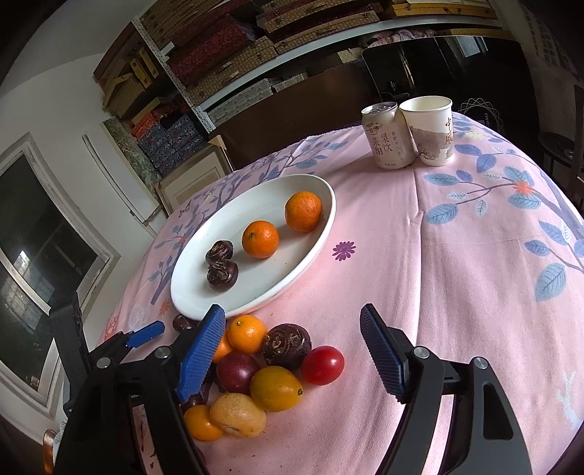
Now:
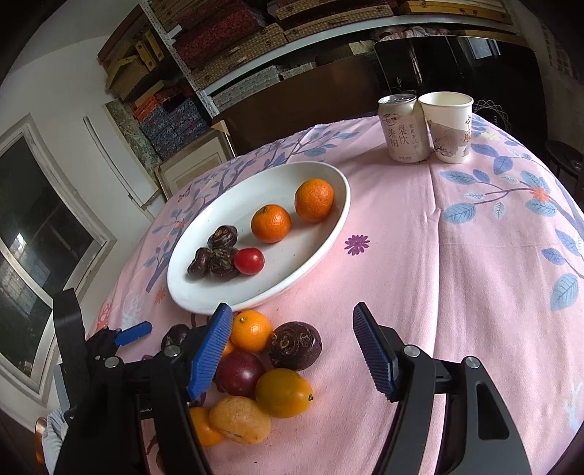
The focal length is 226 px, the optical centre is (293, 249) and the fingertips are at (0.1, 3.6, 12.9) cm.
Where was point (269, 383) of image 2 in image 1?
[261, 379]
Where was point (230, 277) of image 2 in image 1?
[227, 287]
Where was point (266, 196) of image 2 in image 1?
[260, 210]
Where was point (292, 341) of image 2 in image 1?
[284, 341]
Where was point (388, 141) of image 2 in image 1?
[373, 150]
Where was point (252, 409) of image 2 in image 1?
[247, 403]
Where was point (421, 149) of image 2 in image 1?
[405, 154]
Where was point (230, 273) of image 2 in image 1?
[227, 283]
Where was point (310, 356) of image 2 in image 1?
[300, 354]
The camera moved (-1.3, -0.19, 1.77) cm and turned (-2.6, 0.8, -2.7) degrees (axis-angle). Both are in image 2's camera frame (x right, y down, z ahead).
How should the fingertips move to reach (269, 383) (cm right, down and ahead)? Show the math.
In image 1: (261, 379)
Lens distortion: significant, but it mostly cancels in the depth
With the camera's turn undone = (261, 379) rotated by (2.6, -0.8, 2.7) degrees = (253, 364)
Parallax in y = 364 - 383 = -19 px
Pixels from centre = 364 - 249 = 115 px
Depth = (focal length * move down - pixels from centre * move ahead) / parallax = (226 * (-0.19) - 115 * 1.77) / (-19) = (-42.94 - 203.55) / (-19) = -246.49 / (-19) = 13.0 cm
Right of the camera ~ -1.6 cm
Down from the camera ~ 8.9 cm
From the fingertips = (right, down, depth) - fingertips = (-1.6, 8.9, 13.0) - (0.1, 3.6, 12.9) = (-1.7, 5.3, 0.1) cm
Between the fingers? no
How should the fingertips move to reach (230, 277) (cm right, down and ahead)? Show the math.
In image 1: (227, 287)
Lens distortion: small
With the camera's turn undone = (227, 287) rotated by (2.6, -0.8, 2.7) degrees = (223, 273)
Parallax in x = 223 - 230 = -7 px, too small to triangulate
Depth ~ 24.5 cm
Right of the camera ~ -7.0 cm
Down from the camera ~ 3.2 cm
From the fingertips = (right, down, depth) - fingertips = (-7.0, 3.2, 24.5) - (0.1, 3.6, 12.9) = (-7.1, -0.4, 11.6) cm
Between the fingers? no
